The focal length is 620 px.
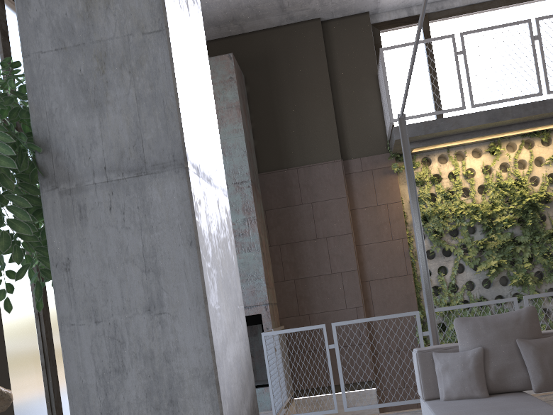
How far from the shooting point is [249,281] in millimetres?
7762

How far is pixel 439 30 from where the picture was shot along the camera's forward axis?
9.02 meters

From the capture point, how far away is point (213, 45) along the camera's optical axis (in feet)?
30.0

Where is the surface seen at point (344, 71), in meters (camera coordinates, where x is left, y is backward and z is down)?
(-0.94, -8.96, -1.86)

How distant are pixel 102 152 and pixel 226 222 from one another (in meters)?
0.49

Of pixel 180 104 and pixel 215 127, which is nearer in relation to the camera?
pixel 180 104

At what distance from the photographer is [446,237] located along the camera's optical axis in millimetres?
8562

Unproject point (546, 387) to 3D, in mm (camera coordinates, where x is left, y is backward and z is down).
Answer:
(-1711, -3828, 1135)

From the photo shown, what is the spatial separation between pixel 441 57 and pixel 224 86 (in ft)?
10.1

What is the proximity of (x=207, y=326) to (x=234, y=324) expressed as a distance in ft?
0.98

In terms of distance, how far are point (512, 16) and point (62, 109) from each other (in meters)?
8.48

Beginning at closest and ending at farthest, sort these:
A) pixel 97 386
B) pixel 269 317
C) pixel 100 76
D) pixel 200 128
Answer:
pixel 97 386
pixel 100 76
pixel 200 128
pixel 269 317

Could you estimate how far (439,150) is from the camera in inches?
344

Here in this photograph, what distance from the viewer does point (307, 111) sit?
8824 mm

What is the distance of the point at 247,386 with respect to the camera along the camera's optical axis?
1876mm

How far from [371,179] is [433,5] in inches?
101

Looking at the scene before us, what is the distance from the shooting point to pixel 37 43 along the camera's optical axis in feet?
5.65

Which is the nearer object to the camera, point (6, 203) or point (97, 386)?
point (97, 386)

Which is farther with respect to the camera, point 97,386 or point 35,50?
point 35,50

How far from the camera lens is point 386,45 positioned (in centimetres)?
909

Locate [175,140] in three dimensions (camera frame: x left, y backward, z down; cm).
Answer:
(26, -163, -17)

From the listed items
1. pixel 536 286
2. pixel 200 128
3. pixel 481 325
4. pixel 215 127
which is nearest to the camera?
pixel 200 128

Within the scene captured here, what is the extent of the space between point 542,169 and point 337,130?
111 inches
